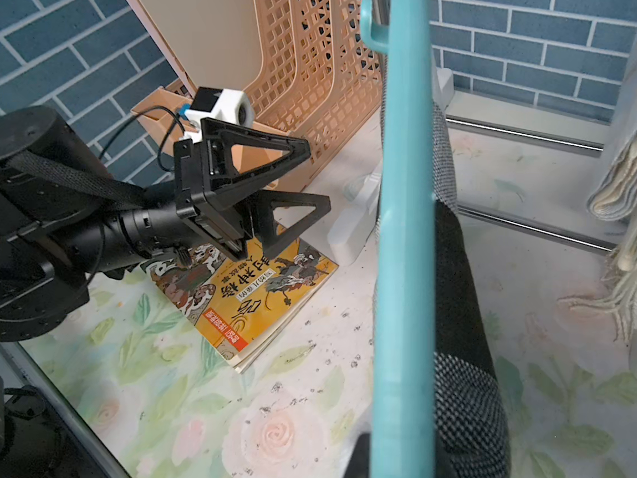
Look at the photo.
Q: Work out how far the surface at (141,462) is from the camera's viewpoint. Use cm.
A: About 44.1cm.
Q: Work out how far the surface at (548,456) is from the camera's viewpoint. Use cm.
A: About 31.9cm.
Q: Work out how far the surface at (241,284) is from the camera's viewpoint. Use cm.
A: About 51.7cm.
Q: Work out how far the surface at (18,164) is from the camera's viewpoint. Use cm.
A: About 27.8cm.
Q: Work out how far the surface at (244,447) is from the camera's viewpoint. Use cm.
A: About 41.1cm.
